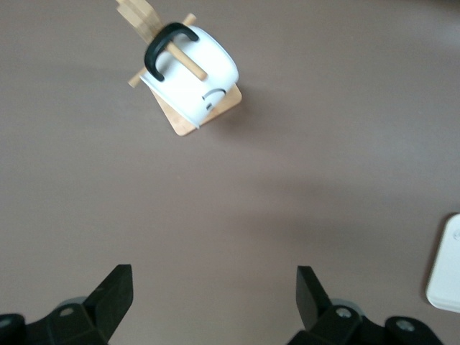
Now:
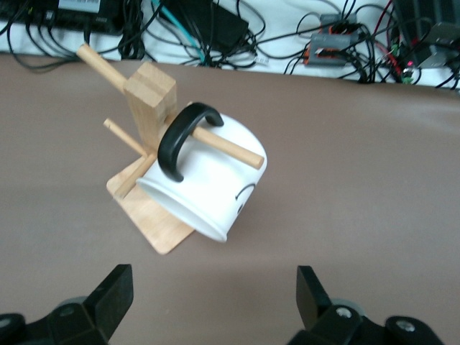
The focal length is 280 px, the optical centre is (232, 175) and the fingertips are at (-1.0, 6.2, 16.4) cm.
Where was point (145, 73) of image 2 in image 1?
[132, 1]
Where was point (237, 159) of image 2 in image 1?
[190, 71]
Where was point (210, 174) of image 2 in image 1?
[182, 78]
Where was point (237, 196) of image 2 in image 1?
[205, 97]
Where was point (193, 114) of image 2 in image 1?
[166, 33]
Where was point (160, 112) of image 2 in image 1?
[144, 30]
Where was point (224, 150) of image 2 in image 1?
[183, 63]
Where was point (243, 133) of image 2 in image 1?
[213, 49]
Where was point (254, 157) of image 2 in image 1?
[200, 72]
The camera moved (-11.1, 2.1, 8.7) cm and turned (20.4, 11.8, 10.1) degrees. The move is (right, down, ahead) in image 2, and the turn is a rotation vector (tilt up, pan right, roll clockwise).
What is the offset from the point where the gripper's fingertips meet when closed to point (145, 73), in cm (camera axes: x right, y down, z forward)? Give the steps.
In image 1: (132, 1)
Lens distortion: small
Corrected for the turn = (132, 1) rotated by (-20.4, -11.8, -10.1) degrees = (59, 131)
Parallax in x = 59 - 145 = -86 px
Pixels from centre = 59 - 232 = -173 px
Depth = (focal length × move right - pixels from centre × move ahead) / parallax = (280 × (-11.1) - (-173) × 8.7) / (-86) = (-3108 - (-1505.1)) / (-86) = -1602.9 / (-86) = 18.6 cm
Right of the camera = (x - centre x) × depth / focal length = (145 - 232) × 18.6 / 280 = -5.8 cm
Down from the camera = (y - centre y) × depth / focal length = (73 - 175) × 18.6 / 280 = -6.8 cm
From the fingertips = (right, down, depth) - fingertips = (-5.8, -6.8, 18.6) - (-1.0, 6.2, 16.4) = (-4.8, -13.0, 2.2) cm
Is that point where the fingertips would close? no
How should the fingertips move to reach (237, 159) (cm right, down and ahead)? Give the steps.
In image 1: (190, 71)
Lens distortion: small
Corrected for the turn = (190, 71) rotated by (-20.4, -11.8, -10.1) degrees = (123, 186)
Parallax in x = 123 - 237 = -114 px
Pixels from centre = 123 - 232 = -109 px
Depth = (focal length × move right - pixels from centre × move ahead) / parallax = (280 × (-11.1) - (-109) × 8.7) / (-114) = (-3108 - (-948.3)) / (-114) = -2159.7 / (-114) = 18.9 cm
Right of the camera = (x - centre x) × depth / focal length = (237 - 232) × 18.9 / 280 = 0.3 cm
Down from the camera = (y - centre y) × depth / focal length = (159 - 175) × 18.9 / 280 = -1.1 cm
From the fingertips = (right, down, depth) - fingertips = (0.3, -1.1, 18.9) - (-1.0, 6.2, 16.4) = (1.3, -7.3, 2.5) cm
Is that point where the fingertips would close? no
